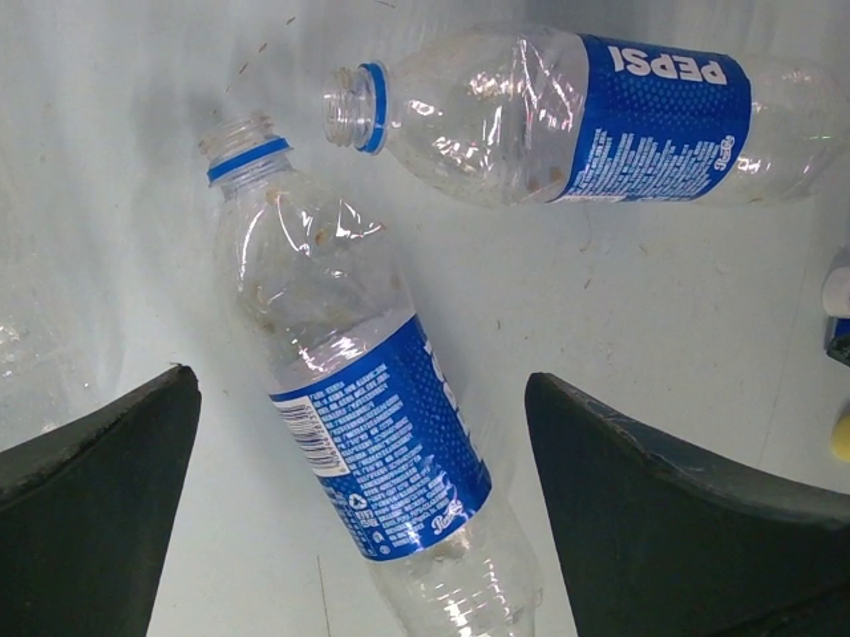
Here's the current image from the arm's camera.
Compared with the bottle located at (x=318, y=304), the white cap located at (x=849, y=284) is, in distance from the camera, farther.
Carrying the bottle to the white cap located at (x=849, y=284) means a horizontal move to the right in the frame.
